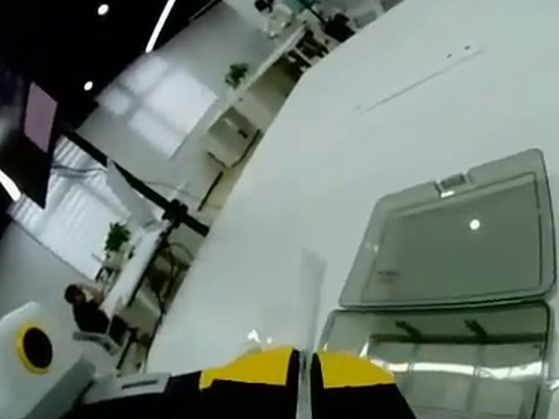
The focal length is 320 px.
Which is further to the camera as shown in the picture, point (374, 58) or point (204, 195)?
point (204, 195)

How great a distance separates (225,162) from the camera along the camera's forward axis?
495.5 centimetres

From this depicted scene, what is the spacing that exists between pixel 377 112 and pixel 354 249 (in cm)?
26.7

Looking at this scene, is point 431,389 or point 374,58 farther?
point 374,58

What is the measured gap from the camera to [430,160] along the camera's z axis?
317mm

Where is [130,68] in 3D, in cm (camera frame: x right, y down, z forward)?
(-264.4, -243.1, 475.5)

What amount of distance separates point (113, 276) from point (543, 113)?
352.0cm

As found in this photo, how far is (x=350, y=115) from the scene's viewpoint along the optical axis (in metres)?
0.571

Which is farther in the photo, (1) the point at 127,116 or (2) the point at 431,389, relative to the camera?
(1) the point at 127,116

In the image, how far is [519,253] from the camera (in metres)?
0.155

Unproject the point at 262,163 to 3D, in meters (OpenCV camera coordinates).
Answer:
(-0.045, -0.122, 0.844)

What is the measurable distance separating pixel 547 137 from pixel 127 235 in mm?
3490

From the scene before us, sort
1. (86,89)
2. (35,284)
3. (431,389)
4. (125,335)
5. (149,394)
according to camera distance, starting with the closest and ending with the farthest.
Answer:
(149,394), (431,389), (125,335), (35,284), (86,89)

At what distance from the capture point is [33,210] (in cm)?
391.7

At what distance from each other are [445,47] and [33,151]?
1.111 metres

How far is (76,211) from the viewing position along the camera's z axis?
4.241m

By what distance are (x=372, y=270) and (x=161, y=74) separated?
5749 mm

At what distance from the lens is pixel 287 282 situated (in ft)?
1.324

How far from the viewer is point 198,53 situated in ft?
17.361

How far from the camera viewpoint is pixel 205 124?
17.061 ft

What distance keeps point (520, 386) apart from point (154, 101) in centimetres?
564.6

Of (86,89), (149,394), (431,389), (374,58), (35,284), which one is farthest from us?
(86,89)

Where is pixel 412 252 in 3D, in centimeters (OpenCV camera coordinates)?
(10.4, 3.4, 23.5)
